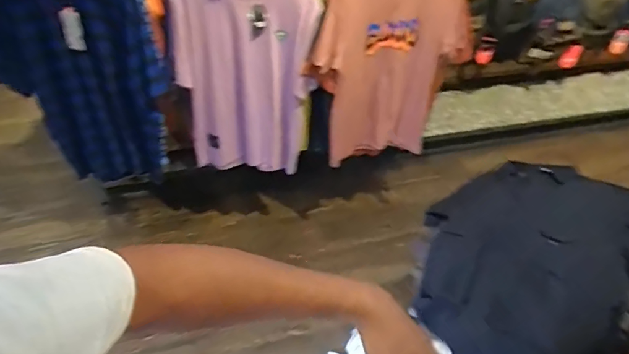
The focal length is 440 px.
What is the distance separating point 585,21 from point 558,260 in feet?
5.710

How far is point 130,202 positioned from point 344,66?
1269 mm

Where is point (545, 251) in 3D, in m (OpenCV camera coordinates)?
(0.583, 0.189, 1.137)

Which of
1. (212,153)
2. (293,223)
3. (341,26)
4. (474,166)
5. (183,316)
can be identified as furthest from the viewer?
(474,166)

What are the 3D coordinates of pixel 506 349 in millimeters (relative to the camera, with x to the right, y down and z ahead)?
(448, 405, 1049)

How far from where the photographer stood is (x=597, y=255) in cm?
107.6

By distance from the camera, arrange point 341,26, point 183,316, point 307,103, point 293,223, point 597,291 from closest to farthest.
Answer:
point 183,316 → point 597,291 → point 341,26 → point 307,103 → point 293,223

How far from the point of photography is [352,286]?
17.32 inches

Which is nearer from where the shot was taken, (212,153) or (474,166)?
(212,153)

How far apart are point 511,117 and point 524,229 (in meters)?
1.492

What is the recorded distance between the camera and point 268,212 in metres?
2.075

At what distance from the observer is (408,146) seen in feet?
5.902

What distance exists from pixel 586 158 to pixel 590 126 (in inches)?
8.04

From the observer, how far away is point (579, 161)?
7.890 feet

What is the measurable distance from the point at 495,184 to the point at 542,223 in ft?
0.681

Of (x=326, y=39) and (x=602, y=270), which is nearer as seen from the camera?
(x=602, y=270)

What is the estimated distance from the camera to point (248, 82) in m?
1.558

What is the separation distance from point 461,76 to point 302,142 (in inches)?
50.45

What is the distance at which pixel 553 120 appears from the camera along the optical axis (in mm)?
2435

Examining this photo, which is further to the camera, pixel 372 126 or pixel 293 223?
pixel 293 223

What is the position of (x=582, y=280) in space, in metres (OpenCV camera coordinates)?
(0.624, 0.241, 1.047)

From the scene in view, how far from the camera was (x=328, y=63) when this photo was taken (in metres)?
1.448

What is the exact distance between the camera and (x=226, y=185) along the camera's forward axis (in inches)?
79.05
